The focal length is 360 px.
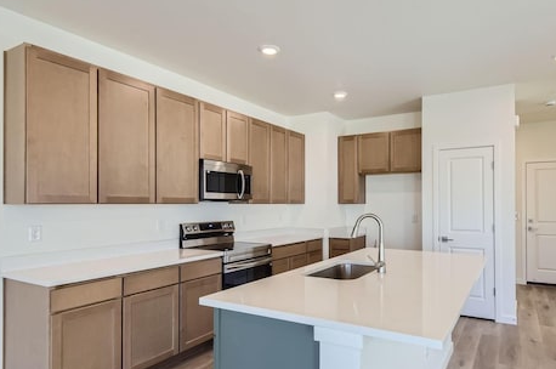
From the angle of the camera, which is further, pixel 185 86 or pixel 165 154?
pixel 185 86

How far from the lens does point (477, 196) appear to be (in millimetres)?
3914

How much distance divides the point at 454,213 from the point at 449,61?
5.92ft

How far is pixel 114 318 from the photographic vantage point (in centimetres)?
250

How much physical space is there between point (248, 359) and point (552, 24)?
298 centimetres

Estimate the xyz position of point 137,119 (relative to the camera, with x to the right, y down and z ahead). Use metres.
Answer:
(-1.12, -0.52, 3.07)

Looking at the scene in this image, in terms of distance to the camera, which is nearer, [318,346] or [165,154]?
[318,346]

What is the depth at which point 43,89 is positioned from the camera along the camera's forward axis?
8.27ft

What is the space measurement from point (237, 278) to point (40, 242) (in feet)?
5.01

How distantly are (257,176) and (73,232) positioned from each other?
6.68 ft

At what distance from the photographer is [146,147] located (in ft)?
10.2

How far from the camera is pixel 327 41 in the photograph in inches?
113

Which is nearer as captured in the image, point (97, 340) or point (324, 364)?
point (324, 364)

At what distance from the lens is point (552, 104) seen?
4397 mm

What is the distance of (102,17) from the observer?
2.65 m

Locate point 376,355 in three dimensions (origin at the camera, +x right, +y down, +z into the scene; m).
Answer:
(0.42, 0.72, 1.46)

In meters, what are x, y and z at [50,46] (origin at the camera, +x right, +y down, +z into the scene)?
(-1.63, -0.99, 2.83)

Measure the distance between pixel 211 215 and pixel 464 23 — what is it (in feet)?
9.78

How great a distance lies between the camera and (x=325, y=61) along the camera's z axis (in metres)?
3.27

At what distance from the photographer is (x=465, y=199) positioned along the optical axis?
13.1ft

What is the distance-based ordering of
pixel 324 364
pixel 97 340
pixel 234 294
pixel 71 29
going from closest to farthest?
pixel 324 364 < pixel 234 294 < pixel 97 340 < pixel 71 29

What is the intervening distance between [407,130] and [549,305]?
2.90 meters

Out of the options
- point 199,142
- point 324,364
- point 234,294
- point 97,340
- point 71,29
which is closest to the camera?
point 324,364
